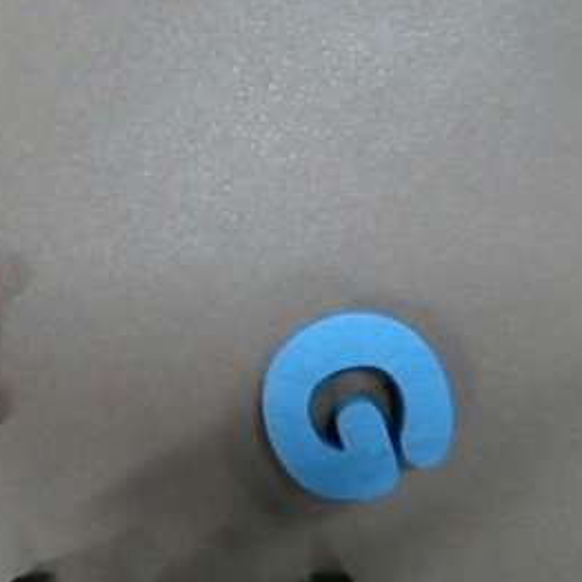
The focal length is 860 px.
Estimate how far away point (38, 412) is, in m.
0.153
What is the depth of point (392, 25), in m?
0.148
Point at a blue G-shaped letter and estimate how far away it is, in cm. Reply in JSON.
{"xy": [358, 465], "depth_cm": 14.5}
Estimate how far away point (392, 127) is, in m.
0.149
